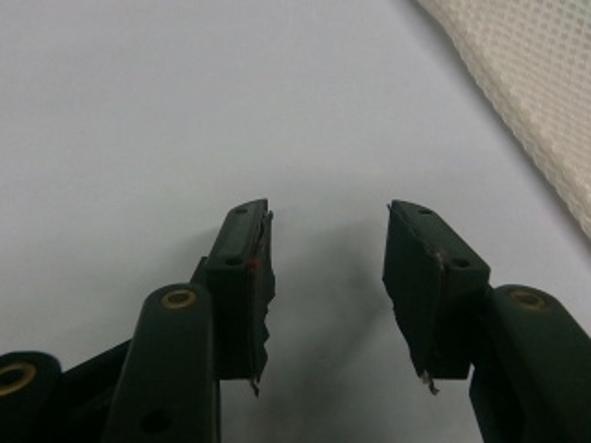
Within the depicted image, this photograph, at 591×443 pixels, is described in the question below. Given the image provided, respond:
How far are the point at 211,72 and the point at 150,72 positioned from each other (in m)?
0.023

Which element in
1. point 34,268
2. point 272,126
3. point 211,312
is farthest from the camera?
point 272,126

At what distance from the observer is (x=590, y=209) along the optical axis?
0.421 feet

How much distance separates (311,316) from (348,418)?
2.7 cm

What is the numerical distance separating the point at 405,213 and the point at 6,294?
110 millimetres

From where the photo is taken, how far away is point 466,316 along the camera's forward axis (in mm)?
72

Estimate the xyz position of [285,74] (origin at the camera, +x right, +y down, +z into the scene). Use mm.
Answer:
(-4, -55, 151)

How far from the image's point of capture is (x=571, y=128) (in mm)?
144

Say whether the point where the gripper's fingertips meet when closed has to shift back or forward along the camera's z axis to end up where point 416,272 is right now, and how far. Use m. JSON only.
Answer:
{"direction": "back", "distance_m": 0.032}

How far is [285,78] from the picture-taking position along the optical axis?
15.0 cm

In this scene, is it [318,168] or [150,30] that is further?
[150,30]

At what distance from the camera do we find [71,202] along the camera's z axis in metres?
0.124

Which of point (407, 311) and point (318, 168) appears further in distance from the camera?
point (318, 168)

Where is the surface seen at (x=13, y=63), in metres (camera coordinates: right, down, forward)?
(-0.106, -0.060, 0.149)

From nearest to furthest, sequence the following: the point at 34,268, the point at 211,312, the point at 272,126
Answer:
1. the point at 211,312
2. the point at 34,268
3. the point at 272,126

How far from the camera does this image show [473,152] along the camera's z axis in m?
0.138

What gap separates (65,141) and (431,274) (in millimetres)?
125

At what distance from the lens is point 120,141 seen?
135 millimetres

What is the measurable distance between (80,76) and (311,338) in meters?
0.126

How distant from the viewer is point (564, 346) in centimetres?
5.8

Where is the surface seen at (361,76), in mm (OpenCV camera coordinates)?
(25, -55, 152)

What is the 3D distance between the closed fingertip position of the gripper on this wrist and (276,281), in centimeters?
1.7

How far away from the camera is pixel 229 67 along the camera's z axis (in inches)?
5.97

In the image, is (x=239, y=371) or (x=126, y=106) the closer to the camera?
(x=239, y=371)

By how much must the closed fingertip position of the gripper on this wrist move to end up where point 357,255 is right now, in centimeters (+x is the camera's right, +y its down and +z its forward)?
(1.0, 0.3, 0.6)

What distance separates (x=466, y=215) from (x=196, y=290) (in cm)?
9.2

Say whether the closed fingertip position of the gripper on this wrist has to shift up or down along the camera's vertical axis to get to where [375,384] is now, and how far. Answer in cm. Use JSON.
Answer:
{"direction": "down", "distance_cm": 3.5}
